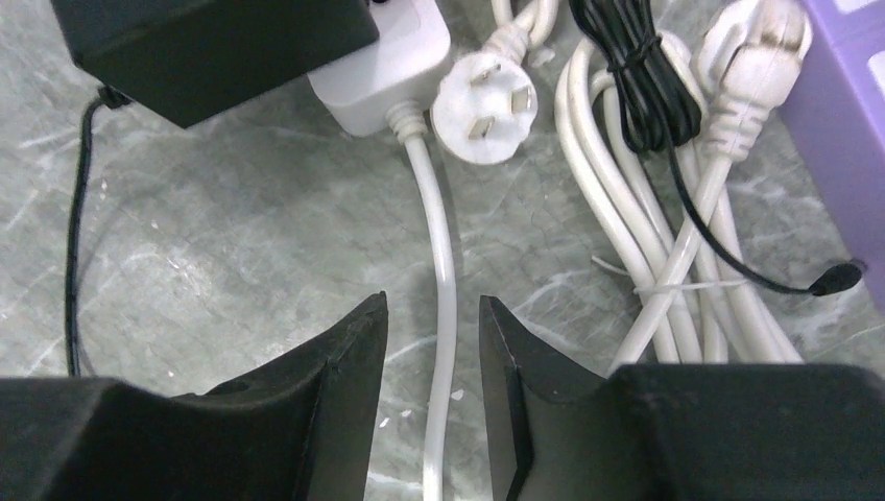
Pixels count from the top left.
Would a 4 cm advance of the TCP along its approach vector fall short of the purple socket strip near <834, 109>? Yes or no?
Yes
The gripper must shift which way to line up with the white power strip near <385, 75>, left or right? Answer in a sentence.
Aligning the TCP with the white power strip near <385, 75> requires a shift to the left.
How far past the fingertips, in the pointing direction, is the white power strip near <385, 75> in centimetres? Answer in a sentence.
The forward offset of the white power strip near <385, 75> from the gripper's fingertips along the tool axis is 5.6 cm.
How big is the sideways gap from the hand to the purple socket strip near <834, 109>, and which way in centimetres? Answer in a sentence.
The lateral move that lines the hand up with the purple socket strip near <834, 109> is 13.5 cm right.
